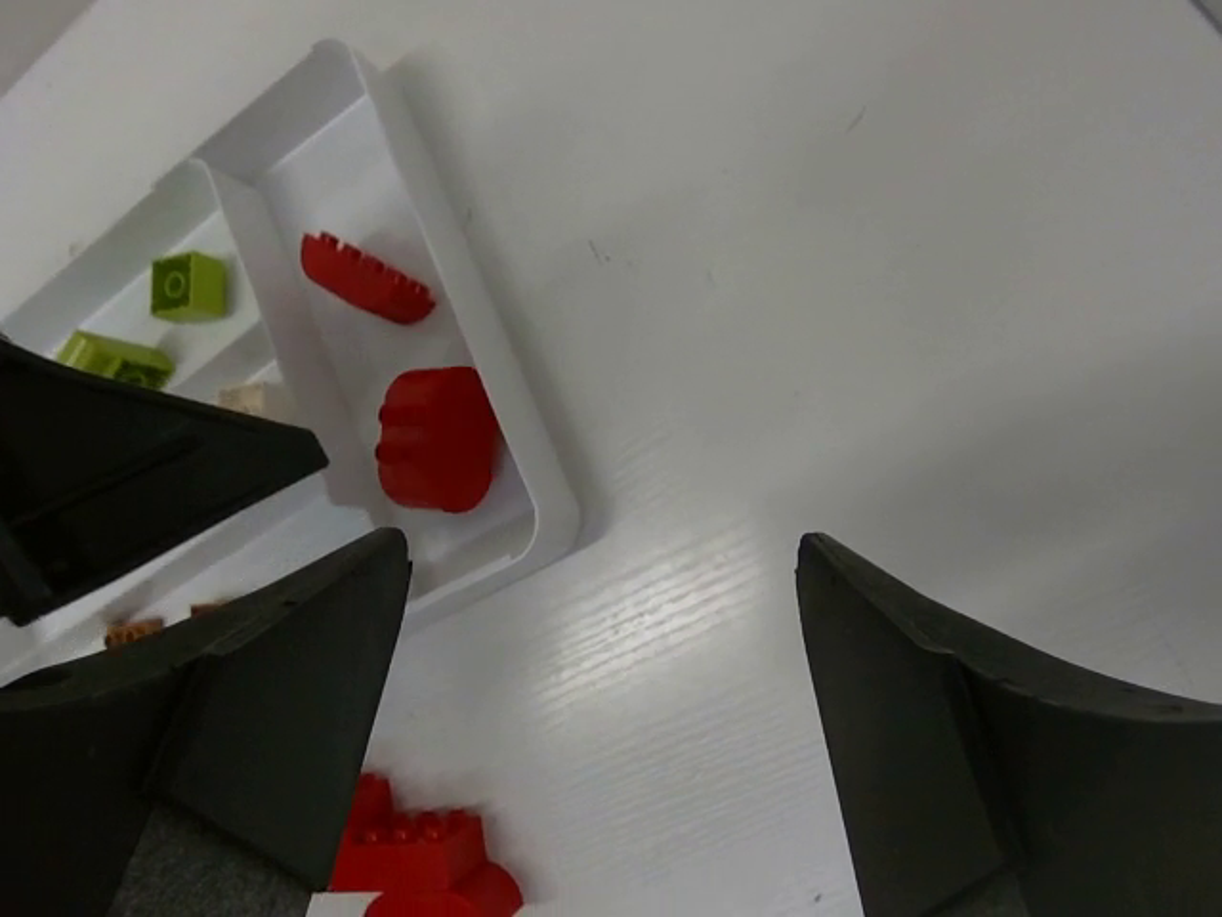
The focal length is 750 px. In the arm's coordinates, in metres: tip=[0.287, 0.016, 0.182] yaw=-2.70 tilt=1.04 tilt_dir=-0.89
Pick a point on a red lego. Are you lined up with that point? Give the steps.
Red lego: pixel (337, 266)
Going straight down, the gripper lands at: (773, 548)
Error right in the picture ≈ -0.189 m
Error up in the picture ≈ 0.128 m
Picture right, in the arm's axes = (cos(yaw), sin(yaw)) = (cos(-2.70), sin(-2.70)) = (-0.904, -0.427)
Picture up, in the arm's axes = (-sin(yaw), cos(yaw)) = (0.427, -0.904)
Move = error right · picture right + error up · picture up = -0.189 · (-0.904, -0.427) + 0.128 · (0.427, -0.904) = (0.226, -0.035) m
Target = tip + move = (0.287, 0.016) + (0.226, -0.035) = (0.513, -0.019) m
Length of the move = √(0.226² + (-0.035)²) = 0.229 m
Lined up (within 0.02 m)? 0.229 ≥ 0.02, so no
